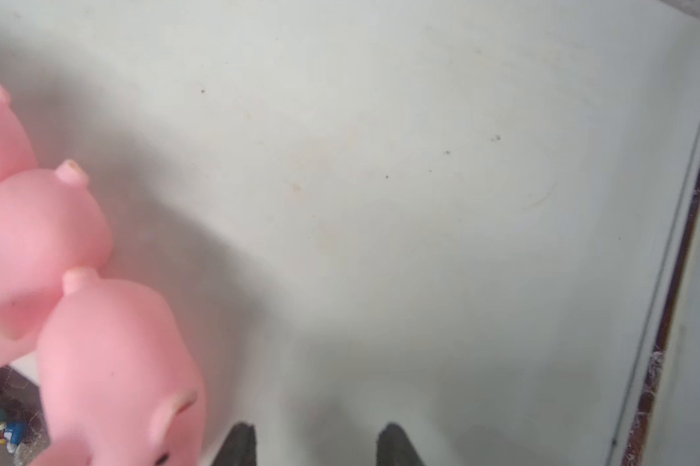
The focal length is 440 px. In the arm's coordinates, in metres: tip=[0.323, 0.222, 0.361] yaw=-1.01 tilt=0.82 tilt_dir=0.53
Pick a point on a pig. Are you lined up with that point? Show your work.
Pig: pixel (119, 371)
Going straight down, the gripper lands at: (303, 431)
Error right in the image: about -0.038 m
Error up in the image: about 0.014 m
Image right, in the arm's axes = (cos(yaw), sin(yaw)) = (cos(-1.01), sin(-1.01)) = (0.532, -0.847)
Image up, in the arm's axes = (-sin(yaw), cos(yaw)) = (0.847, 0.532)
Move = error right * image right + error up * image up = -0.038 * (0.532, -0.847) + 0.014 * (0.847, 0.532) = (-0.008, 0.040) m
Target = tip + move = (0.323, 0.222) + (-0.008, 0.040) = (0.315, 0.262) m
Length of the move = sqrt((-0.008)^2 + 0.040^2) = 0.041 m
Lined up (within 0.02 m)? 0.041 >= 0.02, so no
